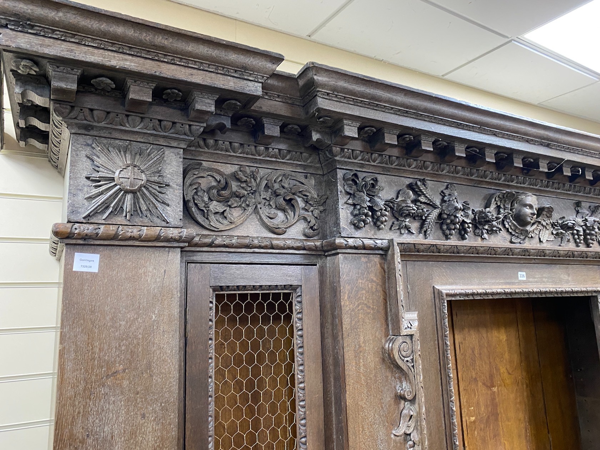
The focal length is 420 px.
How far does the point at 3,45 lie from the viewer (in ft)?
2.86

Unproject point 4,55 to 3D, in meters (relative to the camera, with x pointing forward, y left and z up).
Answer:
(0.93, 0.65, 0.37)

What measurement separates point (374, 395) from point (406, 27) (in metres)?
1.39

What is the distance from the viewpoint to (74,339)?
3.19ft

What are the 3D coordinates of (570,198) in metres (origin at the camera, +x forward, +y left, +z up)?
(2.04, -1.30, 0.13)

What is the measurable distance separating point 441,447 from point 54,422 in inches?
46.2

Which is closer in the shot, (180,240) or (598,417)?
(180,240)

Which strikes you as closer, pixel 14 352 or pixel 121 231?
pixel 121 231

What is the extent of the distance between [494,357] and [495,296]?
0.45 m

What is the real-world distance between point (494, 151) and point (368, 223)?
0.62 meters

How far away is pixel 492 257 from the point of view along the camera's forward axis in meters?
1.70

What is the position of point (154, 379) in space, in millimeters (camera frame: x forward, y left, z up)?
(1029, 353, -376)

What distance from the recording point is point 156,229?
1.08 metres

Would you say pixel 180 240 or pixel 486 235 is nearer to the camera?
pixel 180 240

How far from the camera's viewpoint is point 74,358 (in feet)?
3.17

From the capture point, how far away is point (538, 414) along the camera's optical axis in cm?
202

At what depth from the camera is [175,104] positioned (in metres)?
1.15

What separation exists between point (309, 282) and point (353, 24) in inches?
41.2

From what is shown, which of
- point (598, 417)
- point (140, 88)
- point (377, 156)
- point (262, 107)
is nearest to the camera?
point (140, 88)

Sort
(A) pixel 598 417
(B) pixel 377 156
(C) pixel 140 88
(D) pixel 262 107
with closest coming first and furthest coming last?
(C) pixel 140 88 < (D) pixel 262 107 < (B) pixel 377 156 < (A) pixel 598 417

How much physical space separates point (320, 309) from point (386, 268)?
0.26 meters

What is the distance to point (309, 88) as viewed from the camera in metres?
1.24

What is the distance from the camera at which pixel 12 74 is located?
0.99 meters
